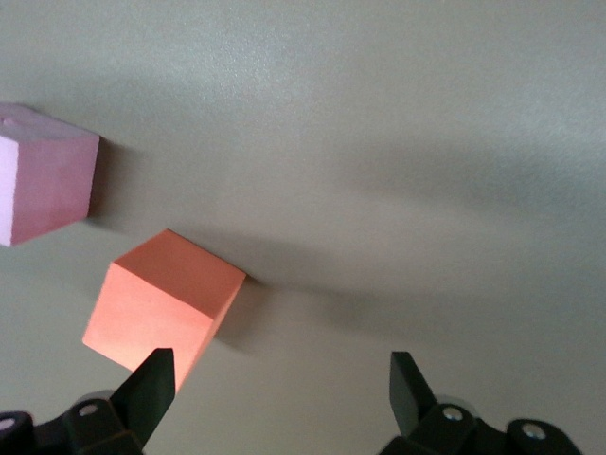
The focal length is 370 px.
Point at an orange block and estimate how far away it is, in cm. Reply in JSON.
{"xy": [167, 294], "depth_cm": 19.1}
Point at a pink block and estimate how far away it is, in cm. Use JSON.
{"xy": [47, 155], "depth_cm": 19.8}
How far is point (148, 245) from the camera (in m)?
0.22
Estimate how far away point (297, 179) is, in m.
0.22
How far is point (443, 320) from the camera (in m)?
0.23
